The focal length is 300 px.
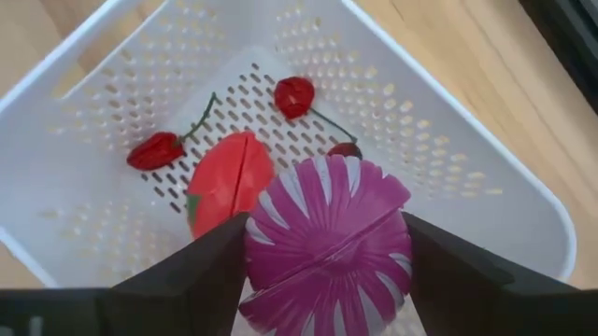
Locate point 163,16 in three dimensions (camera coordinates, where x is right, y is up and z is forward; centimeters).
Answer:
(-5.7, 6.7, 13.1)

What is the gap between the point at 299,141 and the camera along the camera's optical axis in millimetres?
196

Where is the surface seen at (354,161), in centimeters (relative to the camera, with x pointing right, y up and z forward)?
(1.8, 0.3, 9.2)

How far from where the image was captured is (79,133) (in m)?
0.139

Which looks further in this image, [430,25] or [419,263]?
[430,25]

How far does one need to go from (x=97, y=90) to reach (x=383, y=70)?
0.414ft

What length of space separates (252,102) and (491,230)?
0.157 metres

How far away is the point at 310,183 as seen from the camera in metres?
0.089

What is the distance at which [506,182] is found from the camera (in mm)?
132

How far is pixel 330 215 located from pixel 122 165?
149 millimetres

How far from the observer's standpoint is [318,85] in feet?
0.619

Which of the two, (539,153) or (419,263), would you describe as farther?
(539,153)

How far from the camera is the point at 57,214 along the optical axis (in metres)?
0.128

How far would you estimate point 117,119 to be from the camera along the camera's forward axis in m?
0.153

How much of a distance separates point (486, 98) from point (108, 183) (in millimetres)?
253

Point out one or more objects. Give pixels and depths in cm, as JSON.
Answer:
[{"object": "basket", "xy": [486, 182], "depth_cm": 14.2}]

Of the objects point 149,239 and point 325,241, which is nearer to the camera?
point 325,241

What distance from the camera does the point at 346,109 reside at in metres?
0.184
